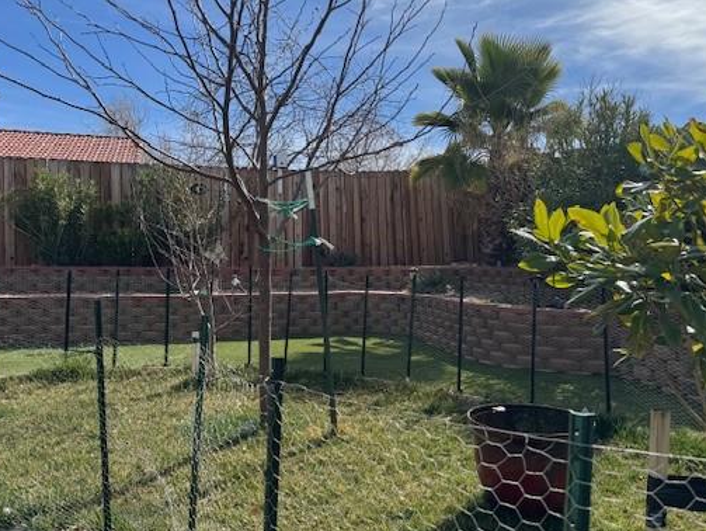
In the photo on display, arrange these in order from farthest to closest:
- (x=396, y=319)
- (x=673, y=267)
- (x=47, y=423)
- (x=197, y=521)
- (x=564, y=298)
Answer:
(x=396, y=319) > (x=564, y=298) > (x=47, y=423) > (x=197, y=521) > (x=673, y=267)

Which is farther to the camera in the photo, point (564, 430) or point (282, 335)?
point (282, 335)

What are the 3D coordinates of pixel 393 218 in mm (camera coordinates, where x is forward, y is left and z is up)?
(14481, -808, 931)

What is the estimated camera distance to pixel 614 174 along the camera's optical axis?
887cm

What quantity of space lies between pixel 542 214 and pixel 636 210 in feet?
1.39

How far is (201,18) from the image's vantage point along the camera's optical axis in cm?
474

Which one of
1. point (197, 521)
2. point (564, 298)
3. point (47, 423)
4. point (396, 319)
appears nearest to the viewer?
point (197, 521)

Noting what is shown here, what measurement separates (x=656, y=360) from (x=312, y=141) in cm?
368

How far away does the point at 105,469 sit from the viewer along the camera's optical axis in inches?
137

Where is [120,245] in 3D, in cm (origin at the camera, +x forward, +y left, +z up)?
(1224, 381, 34)

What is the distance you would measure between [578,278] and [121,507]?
3042 mm

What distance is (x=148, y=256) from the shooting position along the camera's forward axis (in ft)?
40.6

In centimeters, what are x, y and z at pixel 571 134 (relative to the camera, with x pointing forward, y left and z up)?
(979, -297, 178)

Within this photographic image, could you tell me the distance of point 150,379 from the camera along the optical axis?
740 centimetres

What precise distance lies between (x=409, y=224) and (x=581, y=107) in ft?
17.2

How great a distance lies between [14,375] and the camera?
24.9 feet

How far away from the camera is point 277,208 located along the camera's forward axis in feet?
18.3

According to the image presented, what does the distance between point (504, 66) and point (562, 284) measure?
1001 cm

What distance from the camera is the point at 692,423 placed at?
213 inches

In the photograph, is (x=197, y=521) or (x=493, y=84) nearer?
(x=197, y=521)

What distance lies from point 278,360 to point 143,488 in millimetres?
2209

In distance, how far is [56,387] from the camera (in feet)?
23.8

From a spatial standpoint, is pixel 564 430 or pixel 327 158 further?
pixel 327 158
